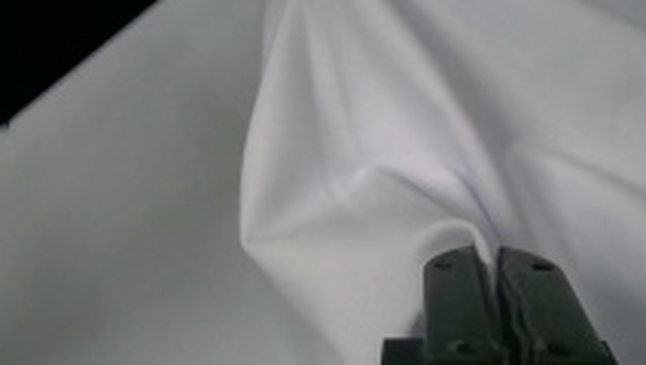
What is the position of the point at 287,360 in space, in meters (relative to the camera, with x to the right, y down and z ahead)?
(-0.010, 0.055, 0.203)

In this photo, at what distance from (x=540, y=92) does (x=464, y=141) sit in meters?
0.03

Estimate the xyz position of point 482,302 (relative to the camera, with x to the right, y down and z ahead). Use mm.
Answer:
(22, 16, 88)

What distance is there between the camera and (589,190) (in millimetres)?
143

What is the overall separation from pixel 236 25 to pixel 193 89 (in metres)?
0.04

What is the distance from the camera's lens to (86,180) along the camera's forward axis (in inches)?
12.12

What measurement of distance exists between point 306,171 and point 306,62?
0.088ft

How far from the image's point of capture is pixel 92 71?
356 mm

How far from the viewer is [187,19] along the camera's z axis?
0.34 meters

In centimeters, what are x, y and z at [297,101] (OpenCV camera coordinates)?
(-0.6, -2.0, 17.0)

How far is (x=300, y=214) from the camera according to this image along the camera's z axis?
0.564 feet

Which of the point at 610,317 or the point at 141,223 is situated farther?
the point at 141,223

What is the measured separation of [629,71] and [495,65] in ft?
0.11

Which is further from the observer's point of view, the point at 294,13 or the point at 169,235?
the point at 169,235

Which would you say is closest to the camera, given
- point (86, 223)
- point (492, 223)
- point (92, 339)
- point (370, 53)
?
point (492, 223)

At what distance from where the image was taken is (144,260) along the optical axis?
0.26 meters

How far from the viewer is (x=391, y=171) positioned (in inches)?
6.18

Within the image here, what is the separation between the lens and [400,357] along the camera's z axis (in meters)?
0.09

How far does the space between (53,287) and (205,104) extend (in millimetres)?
96

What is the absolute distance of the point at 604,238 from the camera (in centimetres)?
13.9

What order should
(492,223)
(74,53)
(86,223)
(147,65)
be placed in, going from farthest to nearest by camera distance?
(74,53) > (147,65) > (86,223) > (492,223)

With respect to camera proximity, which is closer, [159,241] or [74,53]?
[159,241]

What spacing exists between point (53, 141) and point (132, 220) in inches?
3.46
